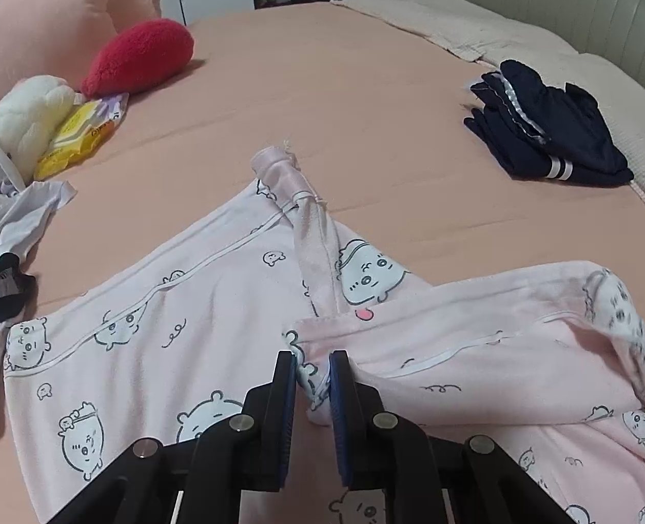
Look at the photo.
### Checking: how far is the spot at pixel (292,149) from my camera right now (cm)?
~24.0 centimetres

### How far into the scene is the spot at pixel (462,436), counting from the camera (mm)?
~117 millimetres

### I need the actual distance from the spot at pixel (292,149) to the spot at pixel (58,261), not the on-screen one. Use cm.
~20.7 centimetres

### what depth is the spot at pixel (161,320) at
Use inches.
~6.0 inches

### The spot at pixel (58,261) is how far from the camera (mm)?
~179 millimetres

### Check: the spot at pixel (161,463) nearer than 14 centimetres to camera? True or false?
True

